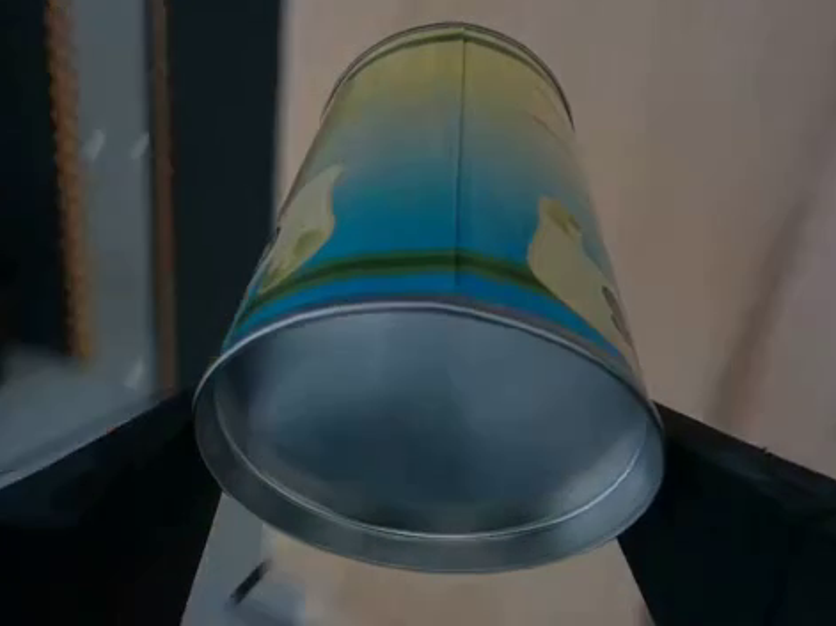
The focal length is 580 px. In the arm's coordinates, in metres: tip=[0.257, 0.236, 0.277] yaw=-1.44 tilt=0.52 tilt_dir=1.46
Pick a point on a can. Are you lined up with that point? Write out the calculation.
Can: pixel (442, 291)
Going straight down, the gripper lands at: (419, 412)
Gap right in the picture ≈ 0.014 m
Gap up in the picture ≈ 0.028 m
Picture right, in the arm's axes = (cos(yaw), sin(yaw)) = (cos(-1.44), sin(-1.44)) = (0.130, -0.991)
Picture up, in the arm's axes = (-sin(yaw), cos(yaw)) = (0.991, 0.130)
Move = gap right × picture right + gap up × picture up = 0.014 × (0.130, -0.991) + 0.028 × (0.991, 0.130) = (0.030, -0.010) m
Target = tip + move = (0.257, 0.236) + (0.030, -0.010) = (0.287, 0.226) m
Length of the move = √(0.030² + (-0.010)²) = 0.032 m
Lined up (within 0.02 m)? 0.032 ≥ 0.02, so no
